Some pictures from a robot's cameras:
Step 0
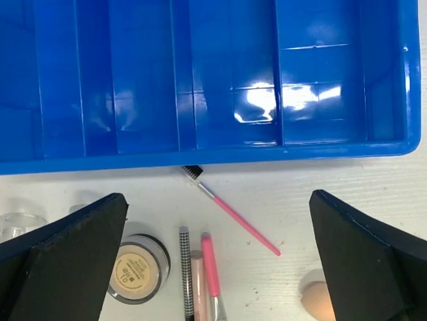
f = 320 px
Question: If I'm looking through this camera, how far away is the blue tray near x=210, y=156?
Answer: about 23.1 cm

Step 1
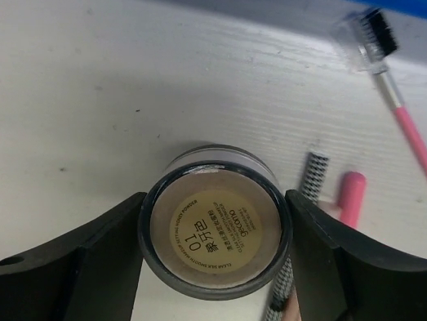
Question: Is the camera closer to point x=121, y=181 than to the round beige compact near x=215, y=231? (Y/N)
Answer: N

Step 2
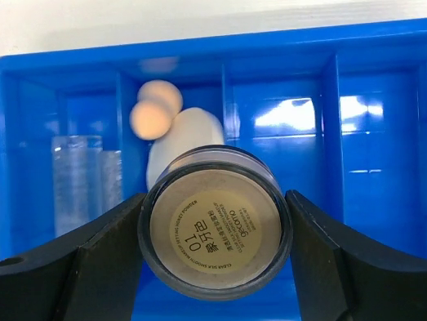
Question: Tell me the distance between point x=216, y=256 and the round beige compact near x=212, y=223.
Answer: about 1.4 cm

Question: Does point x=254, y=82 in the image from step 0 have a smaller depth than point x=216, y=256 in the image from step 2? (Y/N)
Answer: N

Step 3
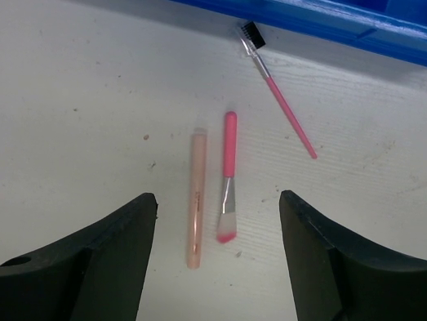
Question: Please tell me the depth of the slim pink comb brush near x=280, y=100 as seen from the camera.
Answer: about 28.2 cm

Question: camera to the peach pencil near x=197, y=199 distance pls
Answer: about 30.7 cm

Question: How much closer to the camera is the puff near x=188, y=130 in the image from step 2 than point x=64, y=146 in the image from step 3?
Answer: 5.4 cm

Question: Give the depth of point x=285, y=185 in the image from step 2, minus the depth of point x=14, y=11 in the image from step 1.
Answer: 12.9 cm

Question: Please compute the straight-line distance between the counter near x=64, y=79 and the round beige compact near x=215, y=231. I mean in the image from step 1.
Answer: about 11.0 cm

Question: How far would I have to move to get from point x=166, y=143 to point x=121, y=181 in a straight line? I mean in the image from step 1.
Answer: about 3.3 cm

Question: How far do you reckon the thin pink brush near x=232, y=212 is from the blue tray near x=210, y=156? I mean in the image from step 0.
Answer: about 10.1 cm

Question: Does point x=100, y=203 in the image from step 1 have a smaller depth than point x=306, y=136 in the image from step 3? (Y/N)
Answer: Y

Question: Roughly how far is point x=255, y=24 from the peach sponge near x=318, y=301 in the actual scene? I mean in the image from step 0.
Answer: about 25.9 cm

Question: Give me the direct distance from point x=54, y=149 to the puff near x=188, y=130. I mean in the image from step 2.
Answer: about 12.2 cm

